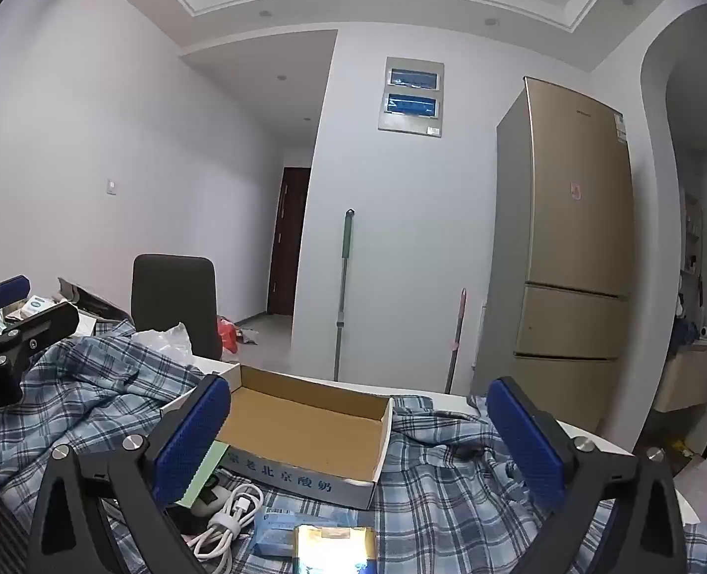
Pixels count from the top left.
the point at x=537, y=180 z distance from camera	877 mm
depth at the point at x=426, y=520	207 mm
depth to the point at x=412, y=309	1451 mm
